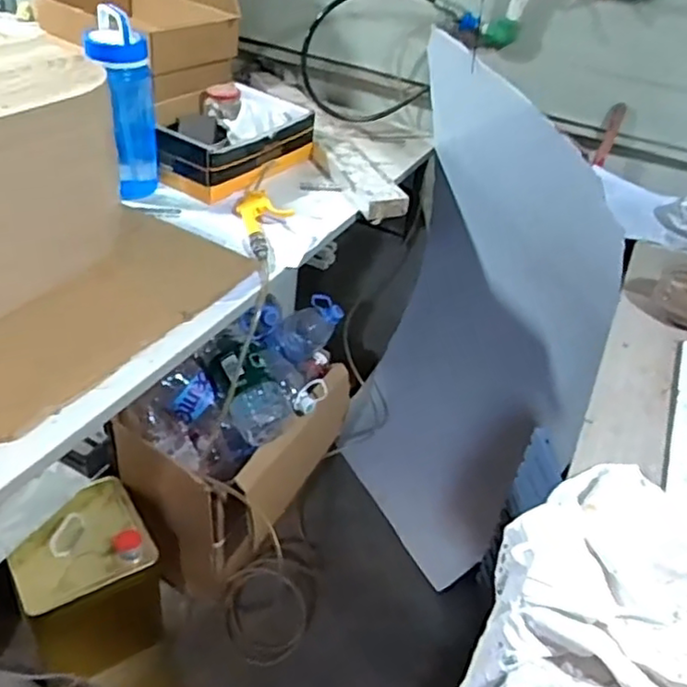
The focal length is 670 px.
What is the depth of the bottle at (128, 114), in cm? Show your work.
Edge pixels: (102, 3), (150, 196)
Real size: about 32.5 cm
Size in the image = sqrt((150 - 102)^2 + (196 - 3)^2) = 199 px
Depth = focal length * real size / size in the image = 670 * 32.5 / 199 = 109.4 cm
